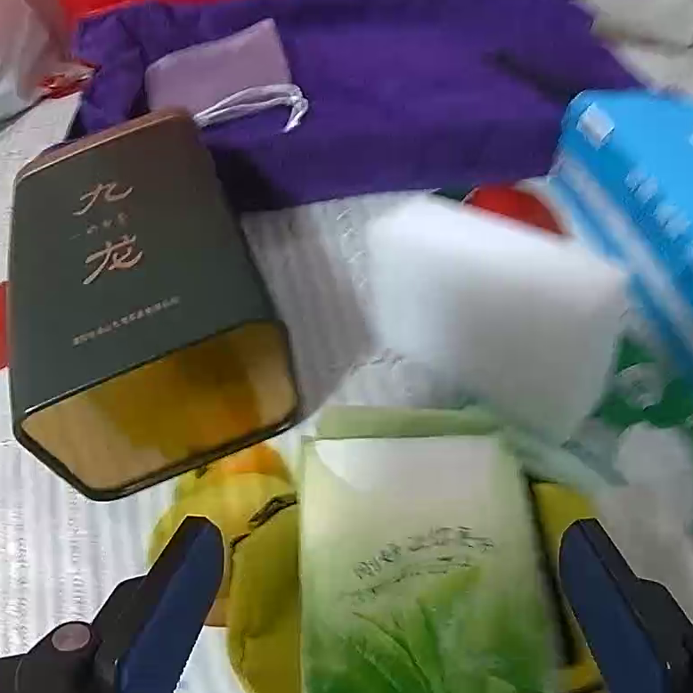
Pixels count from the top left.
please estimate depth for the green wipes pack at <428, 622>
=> 4.2 inches or so.
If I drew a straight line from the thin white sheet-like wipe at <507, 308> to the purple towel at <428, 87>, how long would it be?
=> It comes to 8.3 inches.
